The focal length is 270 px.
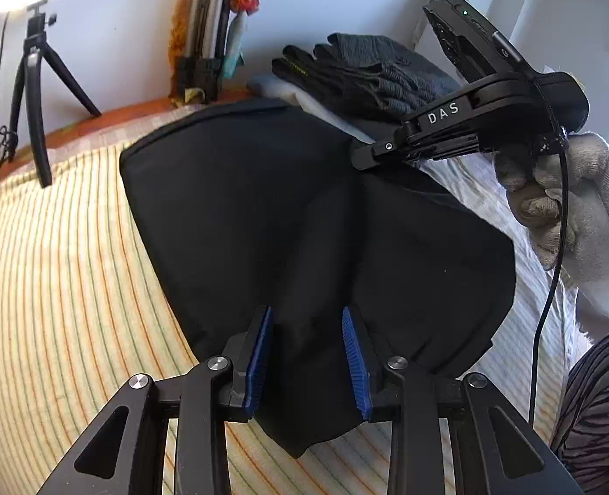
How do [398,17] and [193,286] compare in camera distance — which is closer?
[193,286]

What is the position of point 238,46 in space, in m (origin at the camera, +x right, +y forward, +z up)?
(-0.088, 0.270, 0.257)

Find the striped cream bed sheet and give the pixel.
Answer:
(53, 285)

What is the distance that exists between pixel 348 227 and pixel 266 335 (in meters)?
0.079

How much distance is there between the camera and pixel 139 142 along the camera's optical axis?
170mm

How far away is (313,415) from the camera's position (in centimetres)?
10.3

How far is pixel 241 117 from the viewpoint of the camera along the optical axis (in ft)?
0.640

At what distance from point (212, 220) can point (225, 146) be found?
0.199 ft

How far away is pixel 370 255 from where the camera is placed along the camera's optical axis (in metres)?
0.147

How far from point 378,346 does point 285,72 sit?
362 mm

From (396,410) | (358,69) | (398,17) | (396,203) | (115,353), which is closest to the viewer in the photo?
(396,410)

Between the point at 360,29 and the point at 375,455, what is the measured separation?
631mm

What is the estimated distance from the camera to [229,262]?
0.133 meters

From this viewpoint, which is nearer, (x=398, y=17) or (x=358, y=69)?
(x=358, y=69)

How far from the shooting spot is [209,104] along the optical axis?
30.7 cm

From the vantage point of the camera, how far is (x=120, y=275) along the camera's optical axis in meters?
0.144

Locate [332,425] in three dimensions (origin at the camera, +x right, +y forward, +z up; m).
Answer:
(0.012, 0.102, -0.080)

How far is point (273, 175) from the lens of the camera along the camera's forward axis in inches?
6.40
